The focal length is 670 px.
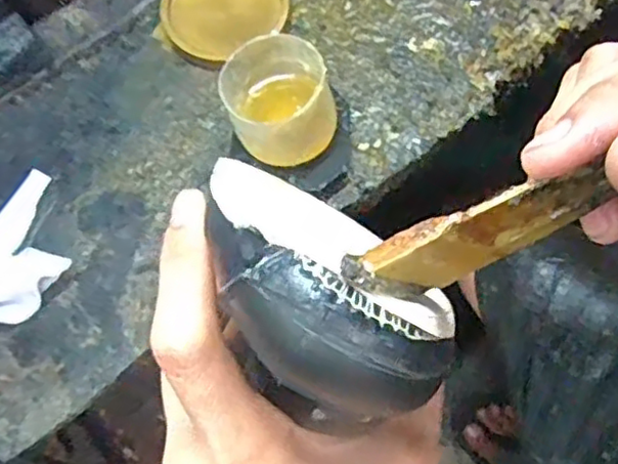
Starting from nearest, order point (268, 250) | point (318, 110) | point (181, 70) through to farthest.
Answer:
point (268, 250) < point (318, 110) < point (181, 70)

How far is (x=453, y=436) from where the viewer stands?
50.7cm

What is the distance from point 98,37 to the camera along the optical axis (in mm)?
552

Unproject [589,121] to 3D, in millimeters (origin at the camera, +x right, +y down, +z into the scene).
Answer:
(65, -26, 146)

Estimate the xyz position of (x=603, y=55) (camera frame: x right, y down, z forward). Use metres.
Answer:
(0.083, -0.050, 0.177)

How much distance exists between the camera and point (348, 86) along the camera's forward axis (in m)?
0.506

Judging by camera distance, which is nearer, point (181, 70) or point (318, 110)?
point (318, 110)

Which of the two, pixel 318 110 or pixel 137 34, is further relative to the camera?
pixel 137 34

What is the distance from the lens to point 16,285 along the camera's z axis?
1.516 ft

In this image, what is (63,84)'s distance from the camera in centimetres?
54.0

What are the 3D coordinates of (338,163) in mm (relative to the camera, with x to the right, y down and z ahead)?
(23, -48, 465)

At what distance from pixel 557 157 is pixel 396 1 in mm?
412

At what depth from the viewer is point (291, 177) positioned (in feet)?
1.506

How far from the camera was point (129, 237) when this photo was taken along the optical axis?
48.5 cm

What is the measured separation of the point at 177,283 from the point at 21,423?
0.941 ft

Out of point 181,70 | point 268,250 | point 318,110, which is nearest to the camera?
point 268,250

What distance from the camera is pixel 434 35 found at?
0.504 meters

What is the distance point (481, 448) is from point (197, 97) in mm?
339

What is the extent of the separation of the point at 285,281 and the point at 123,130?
1.258 feet

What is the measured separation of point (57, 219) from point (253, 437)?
1.063 ft

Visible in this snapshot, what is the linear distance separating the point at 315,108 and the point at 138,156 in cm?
15.5

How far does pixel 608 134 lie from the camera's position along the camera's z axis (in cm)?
14.4
